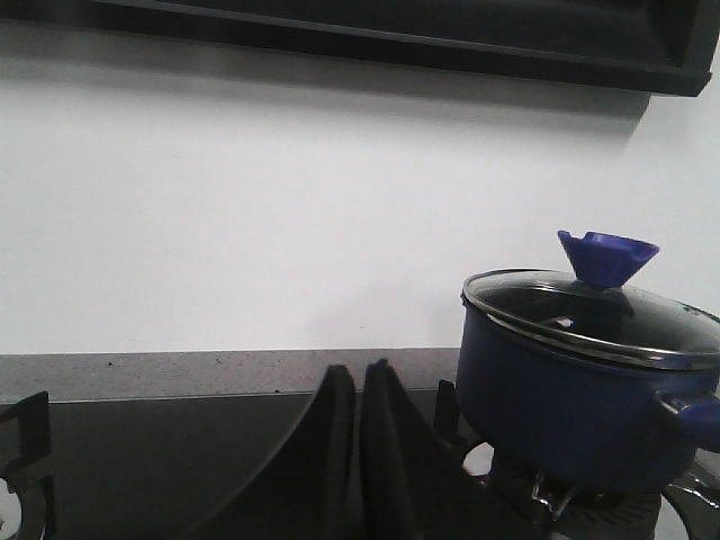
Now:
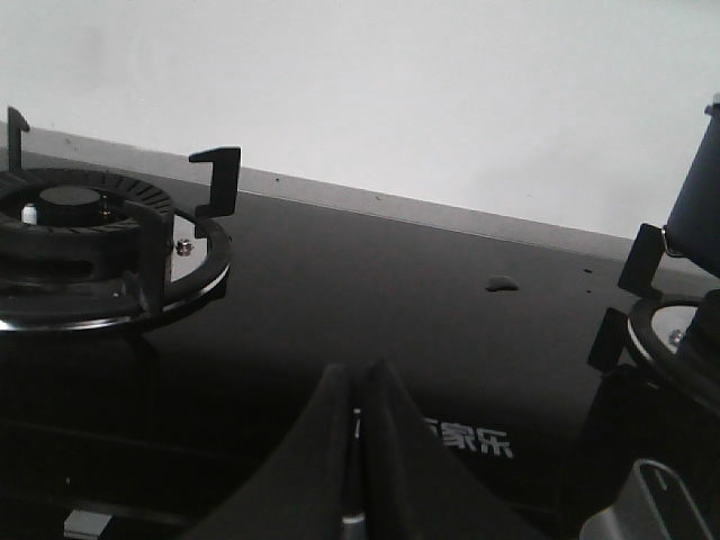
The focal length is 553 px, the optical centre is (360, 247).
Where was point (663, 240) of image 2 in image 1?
[455, 394]
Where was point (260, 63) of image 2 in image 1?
[69, 259]
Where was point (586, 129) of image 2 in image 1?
[396, 263]
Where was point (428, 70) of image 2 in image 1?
[243, 237]
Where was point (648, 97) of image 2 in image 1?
[441, 229]
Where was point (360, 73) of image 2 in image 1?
[177, 251]
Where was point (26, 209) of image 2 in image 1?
out of view
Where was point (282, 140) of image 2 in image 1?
[107, 324]
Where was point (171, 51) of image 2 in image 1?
out of view
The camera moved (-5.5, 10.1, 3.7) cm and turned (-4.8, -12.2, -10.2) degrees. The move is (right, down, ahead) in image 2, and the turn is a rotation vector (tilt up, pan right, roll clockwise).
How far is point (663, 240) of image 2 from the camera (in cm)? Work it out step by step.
In image 1: (455, 394)
Lens distortion: small
Without the rotation = (455, 394) rotated by (4.8, 12.2, 10.2) degrees = (554, 378)
Parallax in y = 378 - 240 = 138 px
Pixels from centre = 378 - 247 = 131 px
Depth = (focal length * move down - pixels from centre * move ahead) / parallax = (553 * 10.1 - 131 * 3.7) / 138 = (5585.3 - 484.7) / 138 = 5100.6 / 138 = 37.0 cm
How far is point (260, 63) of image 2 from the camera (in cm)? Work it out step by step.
In image 1: (69, 259)
Lens distortion: small
Without the rotation = (69, 259) rotated by (4.8, 12.2, 10.2) degrees = (211, 176)
Parallax in y = 176 - 63 = 113 px
Pixels from centre = 176 - 247 = -71 px
Depth = (focal length * move down - pixels from centre * move ahead) / parallax = (553 * 10.1 - (-71) * 3.7) / 113 = (5585.3 - (-262.7)) / 113 = 5848 / 113 = 51.8 cm
